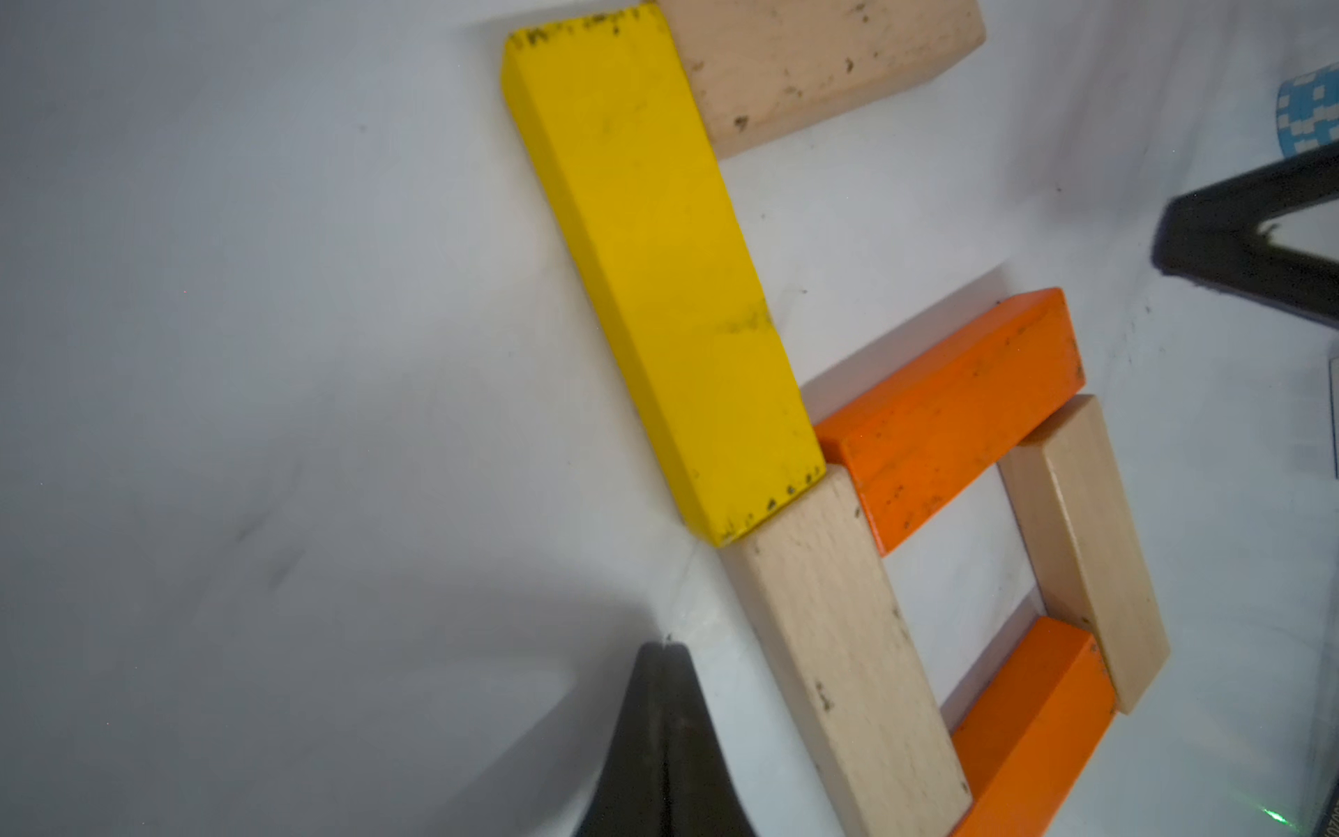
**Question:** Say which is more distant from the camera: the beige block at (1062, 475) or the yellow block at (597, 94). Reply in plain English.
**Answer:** That would be the beige block.

